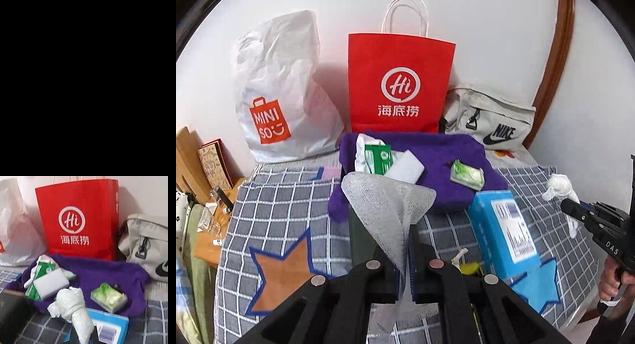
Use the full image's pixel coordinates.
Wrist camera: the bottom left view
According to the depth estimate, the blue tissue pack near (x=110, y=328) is 22.0 centimetres from the camera.
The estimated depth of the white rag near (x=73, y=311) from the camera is 11.1 centimetres.
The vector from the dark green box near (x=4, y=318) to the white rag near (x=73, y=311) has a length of 21.9 centimetres.
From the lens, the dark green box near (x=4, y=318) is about 25.4 centimetres away.
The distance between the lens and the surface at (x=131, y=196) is 45.8 centimetres.
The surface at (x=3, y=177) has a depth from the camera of 55.4 centimetres.
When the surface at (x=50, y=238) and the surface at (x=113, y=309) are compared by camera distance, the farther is the surface at (x=50, y=238).
